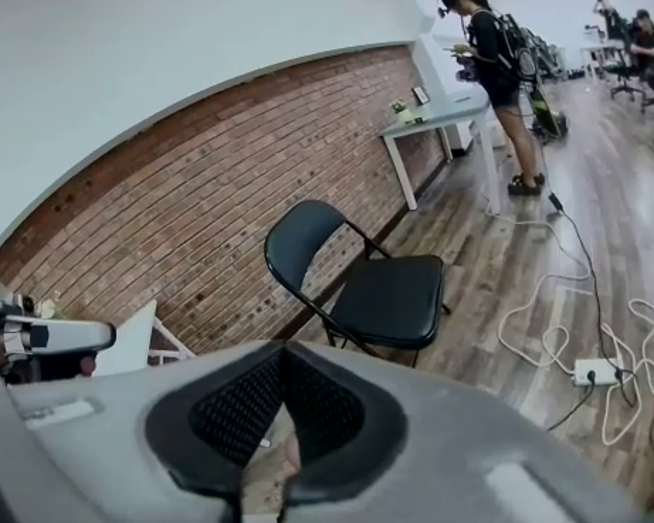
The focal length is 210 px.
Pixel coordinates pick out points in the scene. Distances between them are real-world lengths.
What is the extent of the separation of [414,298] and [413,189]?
1566mm

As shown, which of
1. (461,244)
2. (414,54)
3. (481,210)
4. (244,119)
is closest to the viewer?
(244,119)

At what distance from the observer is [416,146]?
6.315 feet

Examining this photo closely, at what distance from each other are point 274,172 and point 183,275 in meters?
0.732

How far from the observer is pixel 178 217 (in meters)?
0.843

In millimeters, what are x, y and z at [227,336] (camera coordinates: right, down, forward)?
(-545, 439, 1120)

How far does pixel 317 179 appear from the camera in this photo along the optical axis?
1283 mm

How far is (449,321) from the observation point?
3.384 feet

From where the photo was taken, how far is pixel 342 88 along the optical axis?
1280mm

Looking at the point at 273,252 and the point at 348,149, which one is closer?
the point at 273,252

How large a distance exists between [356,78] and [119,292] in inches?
81.75

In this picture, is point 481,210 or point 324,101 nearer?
point 324,101

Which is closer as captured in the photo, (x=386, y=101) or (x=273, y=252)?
(x=273, y=252)

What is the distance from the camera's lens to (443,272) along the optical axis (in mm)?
782

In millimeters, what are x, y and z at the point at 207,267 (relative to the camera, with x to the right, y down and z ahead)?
(-591, 38, 980)

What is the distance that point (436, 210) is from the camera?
5.816ft

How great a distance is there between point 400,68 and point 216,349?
282.8 cm

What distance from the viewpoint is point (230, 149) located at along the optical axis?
927 millimetres

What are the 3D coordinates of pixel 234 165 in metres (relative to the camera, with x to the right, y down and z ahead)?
(-0.456, -0.488, 0.960)

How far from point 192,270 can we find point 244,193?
1.563 feet

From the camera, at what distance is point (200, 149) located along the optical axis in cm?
83.6

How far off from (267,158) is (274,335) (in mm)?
1060

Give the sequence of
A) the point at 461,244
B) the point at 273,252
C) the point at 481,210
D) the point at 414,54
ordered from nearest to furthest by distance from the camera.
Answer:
the point at 273,252 → the point at 461,244 → the point at 481,210 → the point at 414,54
